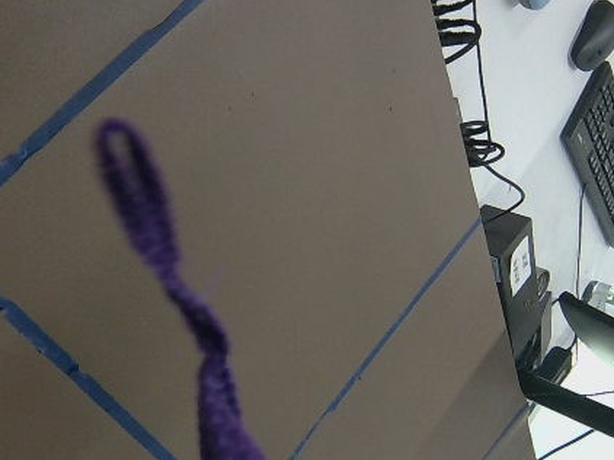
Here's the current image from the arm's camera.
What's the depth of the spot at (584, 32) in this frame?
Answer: 989 millimetres
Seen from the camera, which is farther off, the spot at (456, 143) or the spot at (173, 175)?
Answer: the spot at (456, 143)
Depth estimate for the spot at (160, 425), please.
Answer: 475 millimetres
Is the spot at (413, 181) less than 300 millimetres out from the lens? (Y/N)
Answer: N
